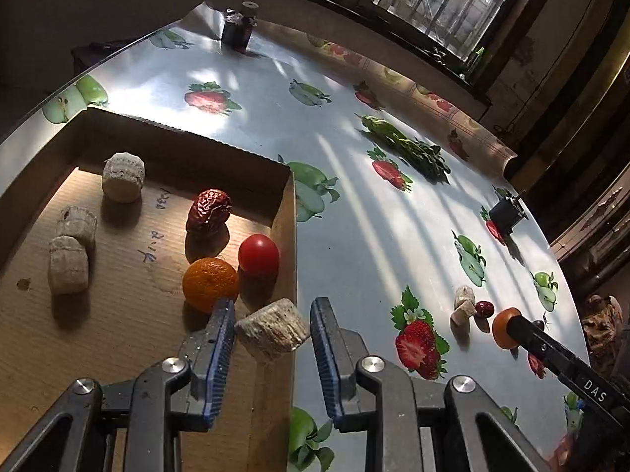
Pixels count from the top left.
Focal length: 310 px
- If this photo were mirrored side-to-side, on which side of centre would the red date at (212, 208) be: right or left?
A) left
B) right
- B)
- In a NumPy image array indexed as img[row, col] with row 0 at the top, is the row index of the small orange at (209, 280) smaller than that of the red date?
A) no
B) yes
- A)
